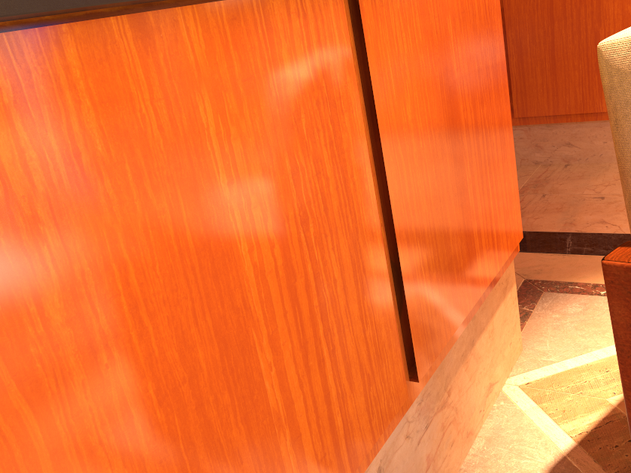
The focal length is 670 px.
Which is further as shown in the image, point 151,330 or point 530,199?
point 530,199

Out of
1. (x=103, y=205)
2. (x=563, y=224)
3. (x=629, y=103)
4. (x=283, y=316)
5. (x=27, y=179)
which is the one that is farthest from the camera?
(x=563, y=224)

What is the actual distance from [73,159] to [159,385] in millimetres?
261

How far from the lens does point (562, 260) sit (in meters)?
2.56

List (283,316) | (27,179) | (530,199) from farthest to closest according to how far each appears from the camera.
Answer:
(530,199) → (283,316) → (27,179)

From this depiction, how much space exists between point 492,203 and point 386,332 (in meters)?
0.62

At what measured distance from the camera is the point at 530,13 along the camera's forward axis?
11.4 ft

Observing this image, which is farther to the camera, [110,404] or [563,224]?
[563,224]

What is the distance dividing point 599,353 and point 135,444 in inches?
62.7

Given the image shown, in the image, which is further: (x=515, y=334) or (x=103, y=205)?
(x=515, y=334)

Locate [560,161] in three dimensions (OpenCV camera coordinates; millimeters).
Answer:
(1392, -427, 3739)

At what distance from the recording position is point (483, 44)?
1.57m

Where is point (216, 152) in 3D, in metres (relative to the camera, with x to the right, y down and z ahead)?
(-0.12, -0.10, 0.80)

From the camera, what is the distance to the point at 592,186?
329 cm

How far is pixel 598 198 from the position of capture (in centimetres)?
311

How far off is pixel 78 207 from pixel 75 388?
17 cm

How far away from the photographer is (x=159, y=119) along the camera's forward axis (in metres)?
0.72

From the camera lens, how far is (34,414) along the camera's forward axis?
0.61 metres

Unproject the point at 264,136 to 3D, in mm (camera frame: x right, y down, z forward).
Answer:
(-67, -131, 872)

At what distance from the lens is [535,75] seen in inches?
141

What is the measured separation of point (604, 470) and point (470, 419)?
314 mm

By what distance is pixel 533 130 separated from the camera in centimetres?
375

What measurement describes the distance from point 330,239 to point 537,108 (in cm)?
298
